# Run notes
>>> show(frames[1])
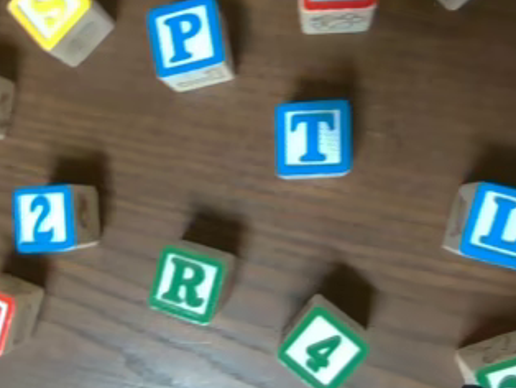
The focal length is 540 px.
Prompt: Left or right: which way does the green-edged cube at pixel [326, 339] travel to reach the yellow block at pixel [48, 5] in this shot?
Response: left

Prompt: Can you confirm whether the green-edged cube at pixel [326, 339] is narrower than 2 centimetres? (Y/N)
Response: N

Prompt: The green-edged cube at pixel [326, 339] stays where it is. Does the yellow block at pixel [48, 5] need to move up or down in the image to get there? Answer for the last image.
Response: down

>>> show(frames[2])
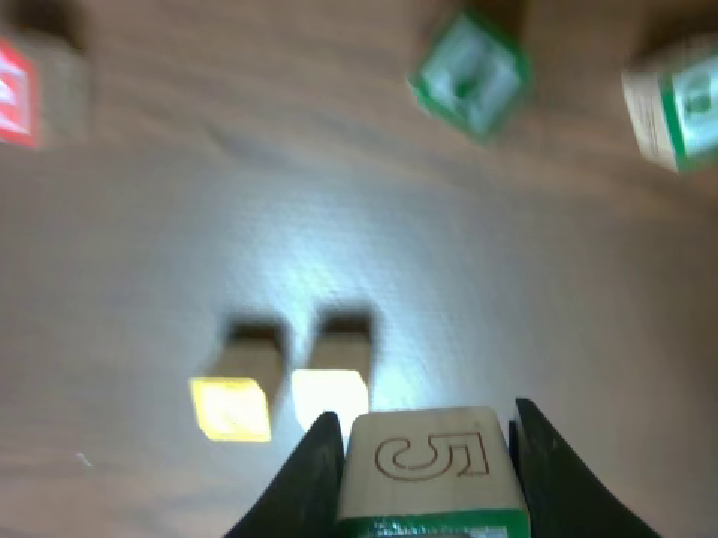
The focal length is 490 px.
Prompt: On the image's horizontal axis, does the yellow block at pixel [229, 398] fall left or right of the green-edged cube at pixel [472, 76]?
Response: left

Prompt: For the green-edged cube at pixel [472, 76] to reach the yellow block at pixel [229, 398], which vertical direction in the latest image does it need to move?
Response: down

